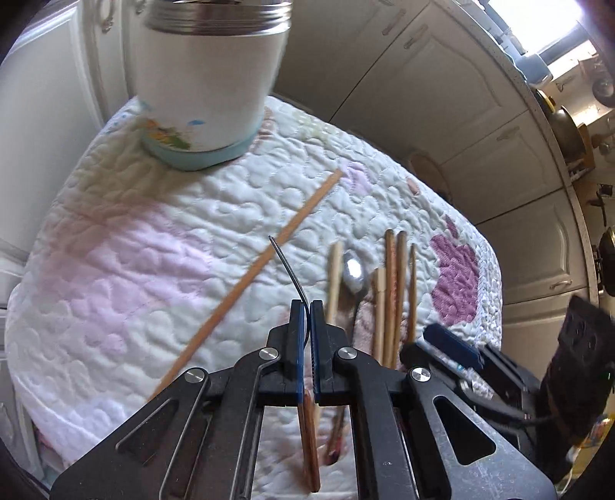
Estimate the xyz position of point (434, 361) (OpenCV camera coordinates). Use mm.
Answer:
(80, 67, 119)

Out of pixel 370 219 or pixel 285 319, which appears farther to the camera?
pixel 370 219

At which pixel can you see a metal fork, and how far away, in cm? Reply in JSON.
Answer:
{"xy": [287, 265], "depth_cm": 17.1}

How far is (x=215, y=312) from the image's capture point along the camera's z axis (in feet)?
0.470

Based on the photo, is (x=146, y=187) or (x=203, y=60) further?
(x=146, y=187)

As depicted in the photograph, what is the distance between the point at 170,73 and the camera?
8.1 centimetres

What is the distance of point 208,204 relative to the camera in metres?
0.159

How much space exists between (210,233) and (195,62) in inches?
4.37

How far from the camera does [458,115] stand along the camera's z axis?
561 mm

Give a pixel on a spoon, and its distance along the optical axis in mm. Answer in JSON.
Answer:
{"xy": [354, 274], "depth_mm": 191}

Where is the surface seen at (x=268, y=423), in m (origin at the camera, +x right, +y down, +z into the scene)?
(-0.025, 0.120, 0.134)

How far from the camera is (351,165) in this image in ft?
0.721

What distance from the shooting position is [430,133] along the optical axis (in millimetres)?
678

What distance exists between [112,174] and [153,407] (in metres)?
0.172

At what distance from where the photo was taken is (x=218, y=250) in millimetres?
155

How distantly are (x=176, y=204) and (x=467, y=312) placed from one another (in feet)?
1.105

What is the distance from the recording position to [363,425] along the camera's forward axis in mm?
48

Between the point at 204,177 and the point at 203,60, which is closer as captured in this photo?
the point at 203,60

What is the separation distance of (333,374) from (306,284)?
0.329 feet
